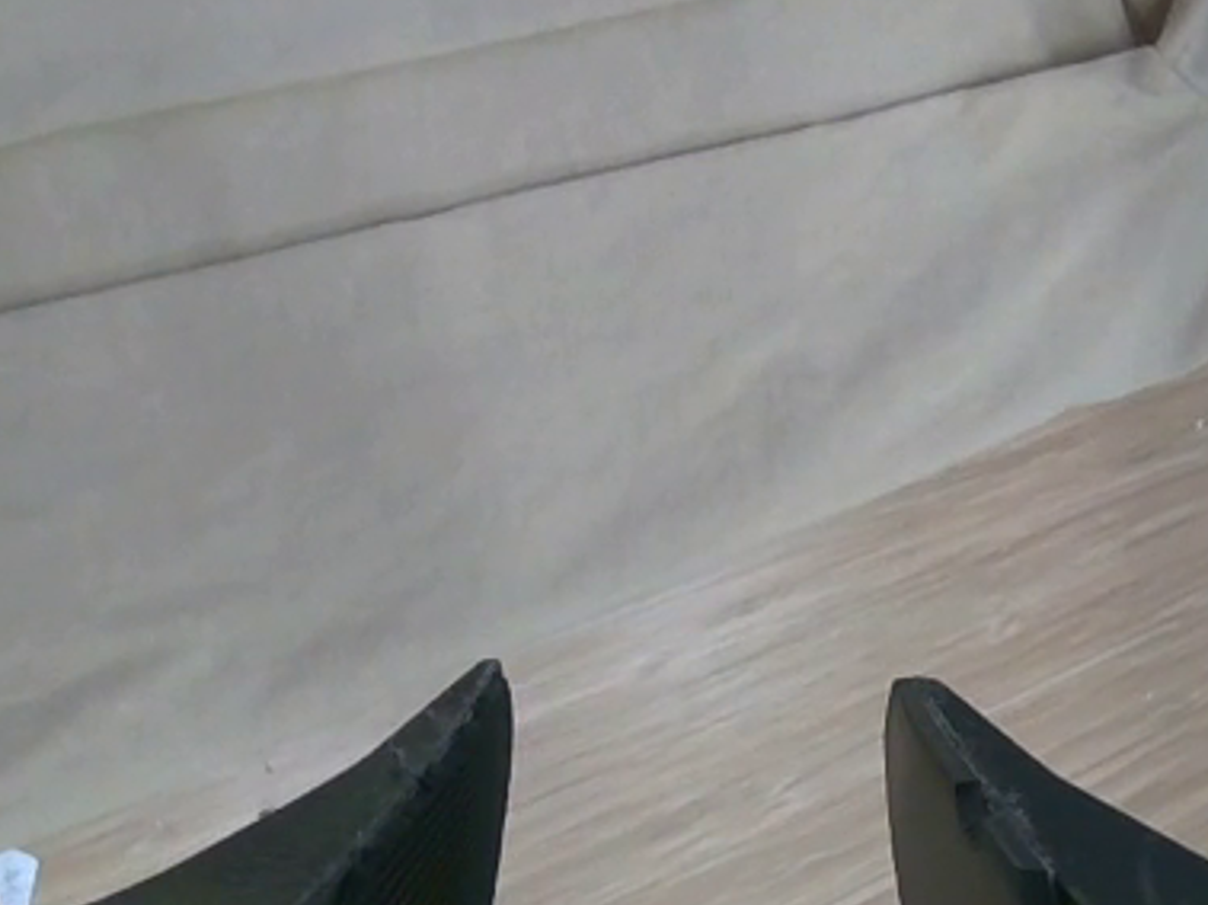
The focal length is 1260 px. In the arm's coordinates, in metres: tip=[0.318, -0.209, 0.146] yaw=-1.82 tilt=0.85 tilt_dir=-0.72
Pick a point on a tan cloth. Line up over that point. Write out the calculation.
Tan cloth: at (615, 164)
Where the gripper would land: (424, 547)
Error right in the picture ≈ 0.043 m
Error up in the picture ≈ 0.081 m
Picture right, in the arm's axes = (cos(yaw), sin(yaw)) = (cos(-1.82), sin(-1.82)) = (-0.247, -0.969)
Picture up, in the arm's axes = (-sin(yaw), cos(yaw)) = (0.969, -0.247)
Move = error right × picture right + error up × picture up = 0.043 × (-0.247, -0.969) + 0.081 × (0.969, -0.247) = (0.068, -0.062) m
Target = tip + move = (0.318, -0.209) + (0.068, -0.062) = (0.386, -0.271) m
Length of the move = √(0.068² + (-0.062)²) = 0.092 m
Lined up before the move (within 0.02 m)? 0.092 ≥ 0.02, so no
